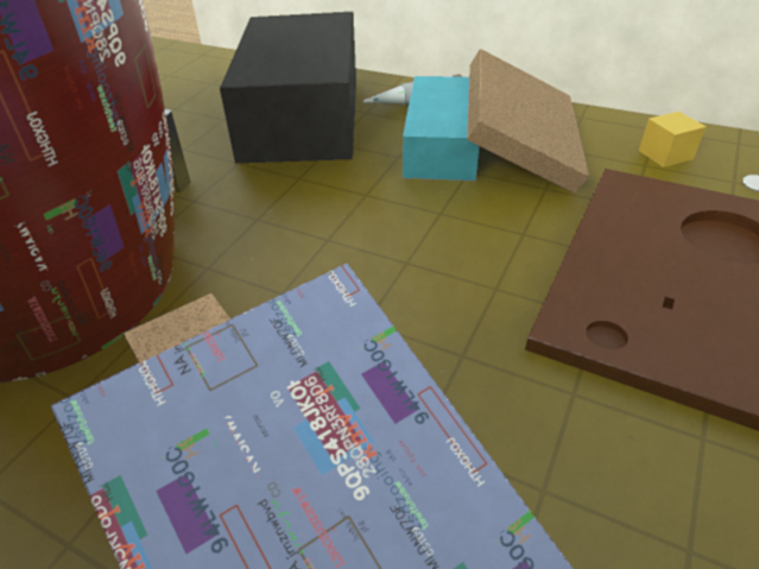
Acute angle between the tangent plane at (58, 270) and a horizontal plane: 80 deg
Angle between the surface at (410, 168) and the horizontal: 90 deg
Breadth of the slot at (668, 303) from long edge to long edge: 5 mm
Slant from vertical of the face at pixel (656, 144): 0 deg
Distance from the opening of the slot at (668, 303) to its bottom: 6 mm
